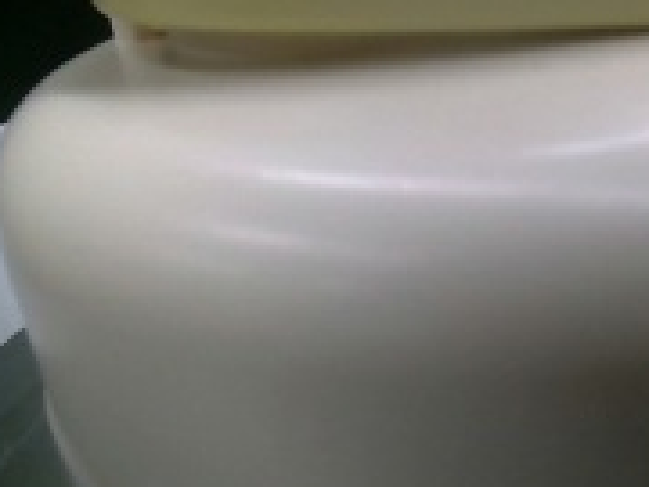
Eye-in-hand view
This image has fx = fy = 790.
* **sensor-to-surface at (564, 315) distance:** 4.1 centimeters
* **the surface at (189, 355) depth:** 4.8 centimeters
* **measured depth of the surface at (517, 52):** 5.5 centimeters
* **farther from camera (the surface at (290, 185) vs the surface at (37, 452)):** the surface at (37, 452)
